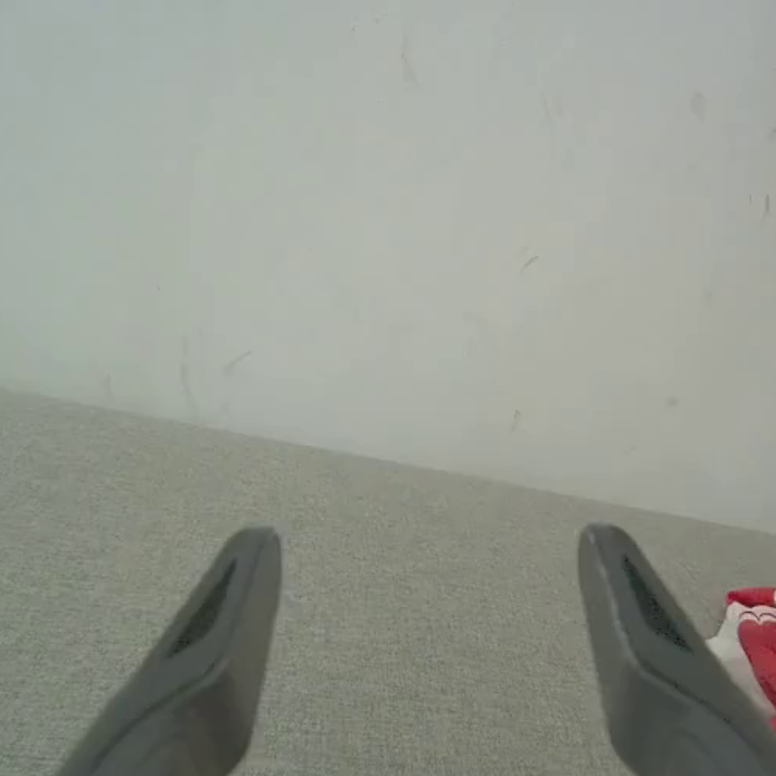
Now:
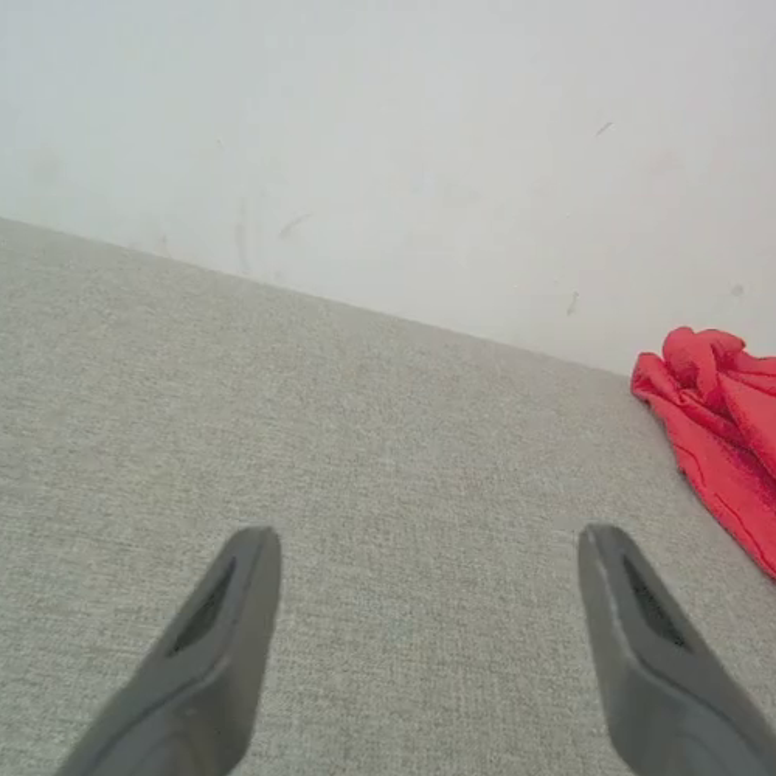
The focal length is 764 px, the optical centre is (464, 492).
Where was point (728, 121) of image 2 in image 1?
[649, 249]
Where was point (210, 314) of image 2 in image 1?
[144, 471]
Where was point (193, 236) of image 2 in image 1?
[136, 374]
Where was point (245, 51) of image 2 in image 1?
[183, 202]
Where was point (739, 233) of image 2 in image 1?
[669, 350]
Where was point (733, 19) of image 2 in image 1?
[645, 158]
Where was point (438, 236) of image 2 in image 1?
[378, 365]
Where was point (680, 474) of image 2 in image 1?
hidden
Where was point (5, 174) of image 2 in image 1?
out of view
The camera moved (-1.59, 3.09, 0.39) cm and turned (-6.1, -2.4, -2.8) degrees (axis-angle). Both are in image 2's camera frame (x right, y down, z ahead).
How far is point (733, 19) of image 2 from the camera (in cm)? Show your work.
Match in image 1: (645, 158)
Lens distortion: too large to triangulate
Depth ≈ 50.3 cm
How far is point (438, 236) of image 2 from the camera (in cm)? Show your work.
Match in image 1: (378, 365)
Lens distortion: small
Corrected for the turn = (378, 365) rotated by (6.1, 2.4, 2.8) degrees = (417, 277)
Shift in y = 277 - 236 = 41 px
Pixels from centre = 277 - 492 = -215 px
Depth = (focal length * move down - pixels from centre * move ahead) / shift = (764 * 3.09 - (-215) * 0.39) / 41 = (2360.76 - (-83.85)) / 41 = 2444.61 / 41 = 59.6 cm
